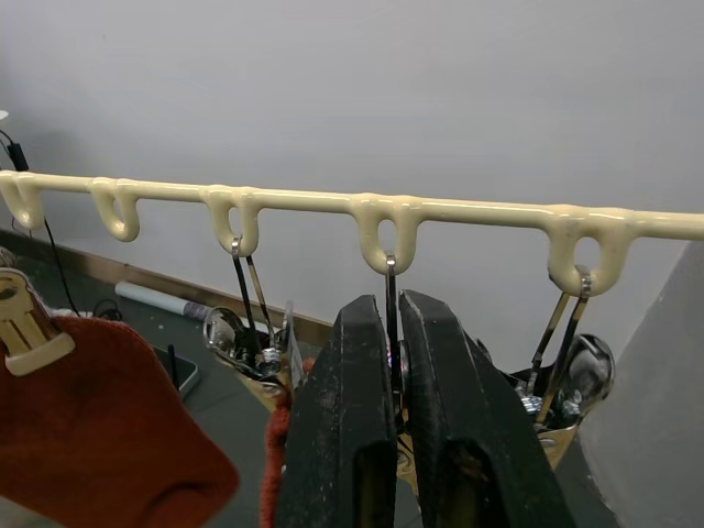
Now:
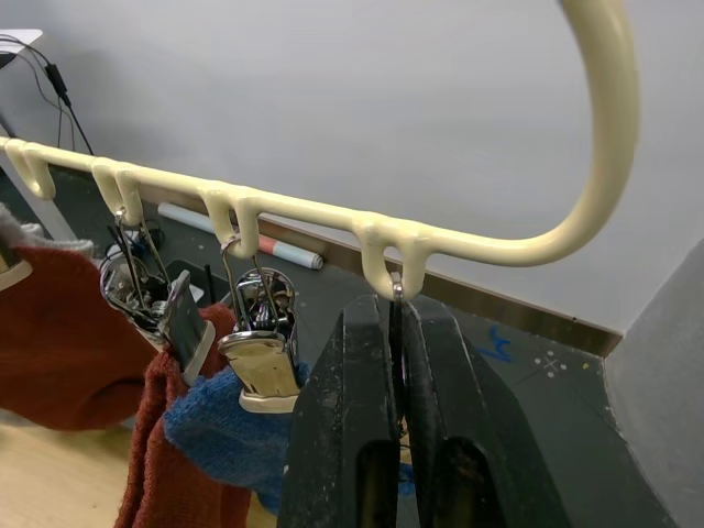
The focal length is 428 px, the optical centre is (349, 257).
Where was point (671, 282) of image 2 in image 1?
[633, 342]
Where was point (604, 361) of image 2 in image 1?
[579, 427]
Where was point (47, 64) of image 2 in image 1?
[10, 143]
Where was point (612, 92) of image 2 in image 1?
moved
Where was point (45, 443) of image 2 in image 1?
out of view
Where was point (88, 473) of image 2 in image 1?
out of view
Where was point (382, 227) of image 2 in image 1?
moved
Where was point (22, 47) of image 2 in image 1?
out of view
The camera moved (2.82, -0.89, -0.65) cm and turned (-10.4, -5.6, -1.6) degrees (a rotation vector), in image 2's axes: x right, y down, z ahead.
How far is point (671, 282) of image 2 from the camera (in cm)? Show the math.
Same point in image 1: (633, 342)
Lens distortion: too large to triangulate
Depth by eye ≈ 82.5 cm
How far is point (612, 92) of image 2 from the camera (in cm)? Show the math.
Same point in image 1: it moved, so can't triangulate
Depth by eye ≈ 6.5 cm
